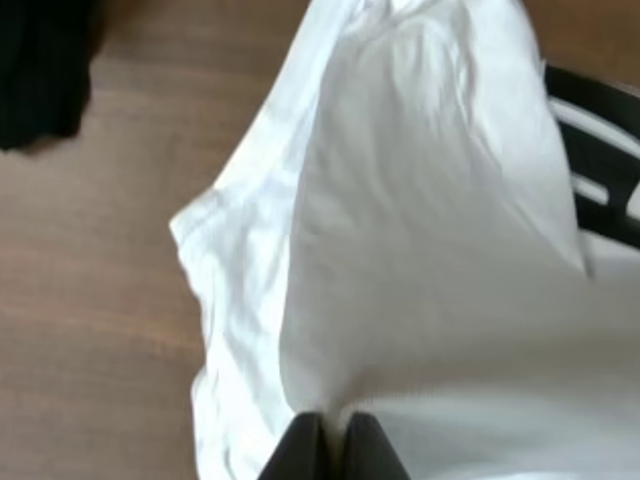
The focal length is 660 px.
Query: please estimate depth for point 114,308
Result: The z-distance from the camera to point 114,308 is 311 mm.
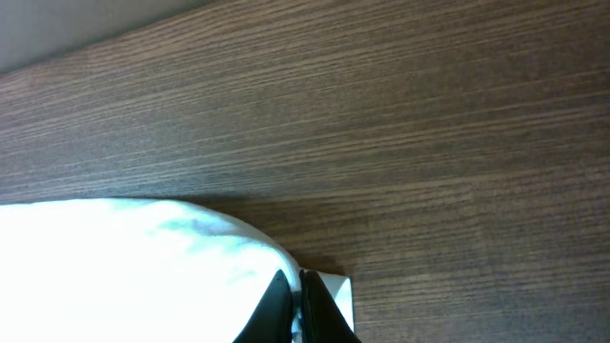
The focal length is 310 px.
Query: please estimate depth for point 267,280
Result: The z-distance from the camera to point 267,280 is 153 mm.
